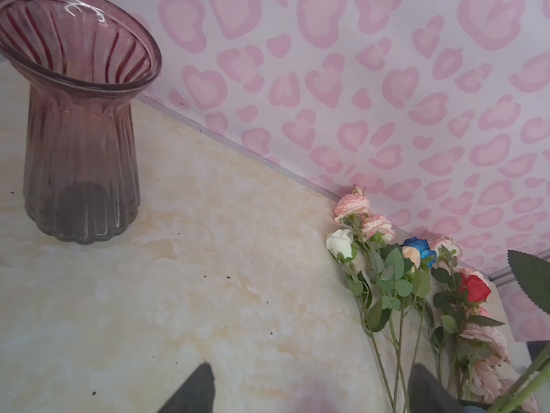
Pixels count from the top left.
To be in line with the vase near (86, 56), the fingertips should slide 17.4 cm left.
Projected onto the approach axis, the distance from the fingertips to the vase near (86, 56) comes to 19.8 cm.
Measured in the wrist cam image, the vase near (86, 56)'s vertical distance from the end effector's aim line is 9.4 cm up.
